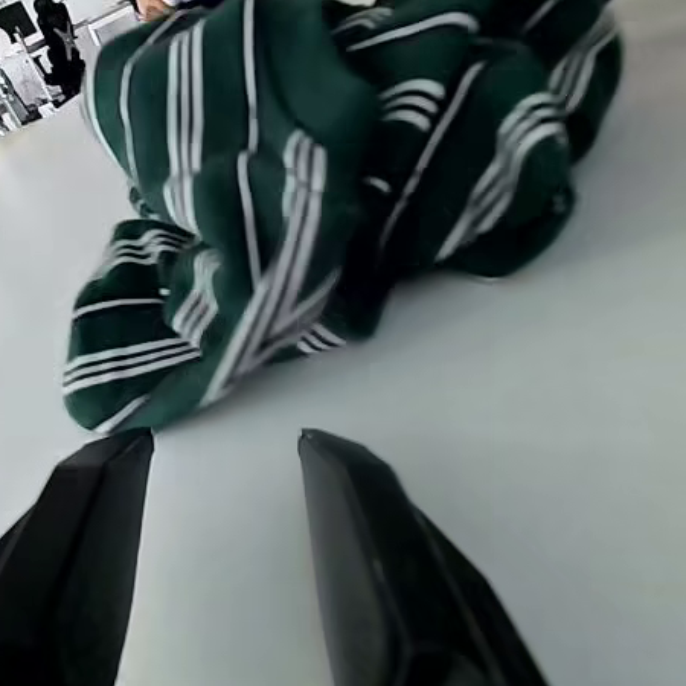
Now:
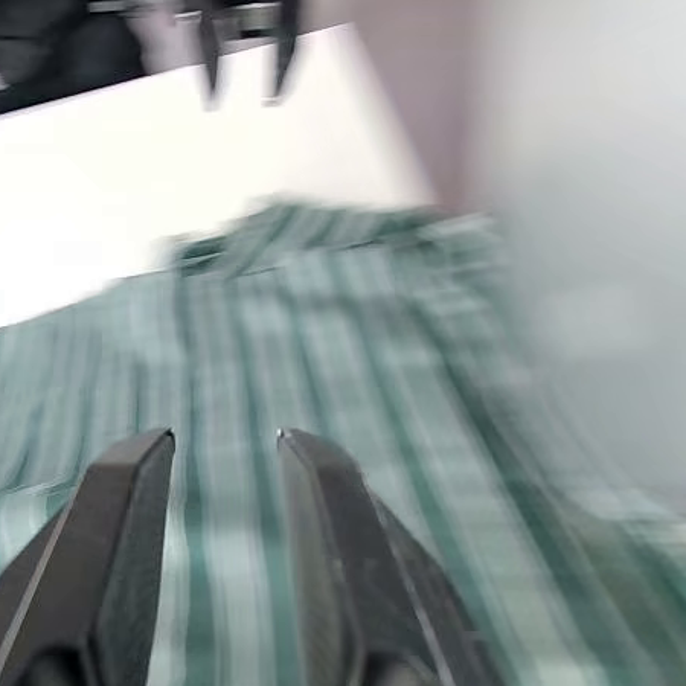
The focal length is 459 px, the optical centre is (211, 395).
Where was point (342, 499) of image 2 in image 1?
on the gripper
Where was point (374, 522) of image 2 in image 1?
on the gripper
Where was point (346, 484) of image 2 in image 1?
on the gripper
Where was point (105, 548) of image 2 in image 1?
on the gripper
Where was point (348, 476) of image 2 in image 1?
on the gripper
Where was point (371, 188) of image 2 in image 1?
out of view
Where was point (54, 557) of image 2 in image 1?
on the gripper
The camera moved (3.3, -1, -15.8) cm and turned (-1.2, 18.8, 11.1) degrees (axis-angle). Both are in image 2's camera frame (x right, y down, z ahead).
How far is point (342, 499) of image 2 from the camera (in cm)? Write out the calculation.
In image 1: it moves with the camera, so can't triangulate
Depth: about 6.8 cm
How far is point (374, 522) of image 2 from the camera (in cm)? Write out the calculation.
In image 1: it moves with the camera, so can't triangulate
Depth: about 6.5 cm
